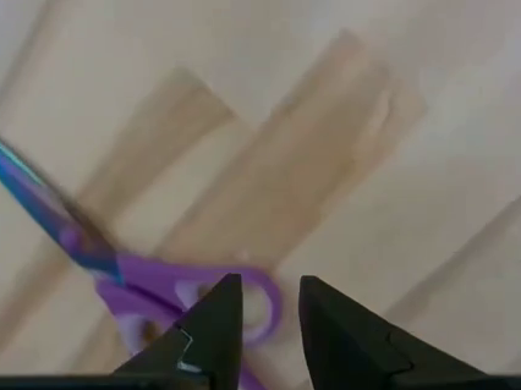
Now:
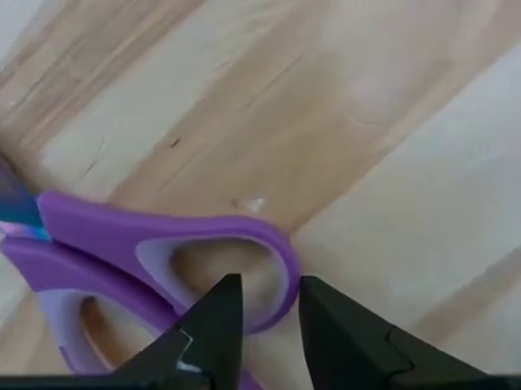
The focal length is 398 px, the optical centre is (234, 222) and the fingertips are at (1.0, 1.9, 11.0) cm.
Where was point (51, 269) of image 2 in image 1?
[125, 301]
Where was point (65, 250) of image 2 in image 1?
[134, 290]
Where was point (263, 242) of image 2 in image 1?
[253, 281]
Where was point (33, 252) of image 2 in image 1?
[111, 291]
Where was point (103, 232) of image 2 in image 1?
[155, 276]
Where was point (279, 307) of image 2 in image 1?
[267, 326]
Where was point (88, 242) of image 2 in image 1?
[147, 283]
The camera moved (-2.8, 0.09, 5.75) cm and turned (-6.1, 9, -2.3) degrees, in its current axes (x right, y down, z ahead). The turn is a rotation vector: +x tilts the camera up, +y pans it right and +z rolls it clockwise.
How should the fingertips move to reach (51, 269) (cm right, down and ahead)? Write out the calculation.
In image 1: (125, 301)
Lens distortion: small
Corrected for the turn = (125, 301) rotated by (6.1, -9, 2.3) degrees = (54, 255)
Shift in y = 255 - 269 = -14 px
Pixels from centre = 255 - 222 = 33 px
Depth = (focal length · move down - pixels from centre · move ahead) / shift = (398 · 0.09 - 33 · 5.75) / (-14) = (35.82 - 189.75) / (-14) = -153.93 / (-14) = 11.0 cm
Right of the camera = (x - centre x) · depth / focal length = (51 - 234) · 11.0 / 398 = -5.1 cm
Down from the camera = (y - centre y) · depth / focal length = (269 - 222) · 11.0 / 398 = 1.3 cm
From the fingertips = (right, down, depth) - fingertips = (-5.1, 1.3, 11.0) - (1.0, 1.9, 11.0) = (-6.1, -0.6, 0.0) cm
Between the fingers? no
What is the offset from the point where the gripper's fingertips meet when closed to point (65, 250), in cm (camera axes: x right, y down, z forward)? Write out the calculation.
In image 1: (134, 290)
Lens distortion: small
Corrected for the turn = (134, 290) rotated by (6.1, -9, 2.3) degrees = (64, 244)
Shift in y = 244 - 250 = -6 px, too small to triangulate
Estimated depth ≈ 11.8 cm
Right of the camera = (x - centre x) · depth / focal length = (65 - 234) · 11.8 / 398 = -5.0 cm
Down from the camera = (y - centre y) · depth / focal length = (250 - 222) · 11.8 / 398 = 0.8 cm
From the fingertips = (right, down, depth) - fingertips = (-5.0, 0.8, 11.8) - (1.0, 1.9, 11.0) = (-6.0, -1.1, 0.8) cm
Between the fingers? no
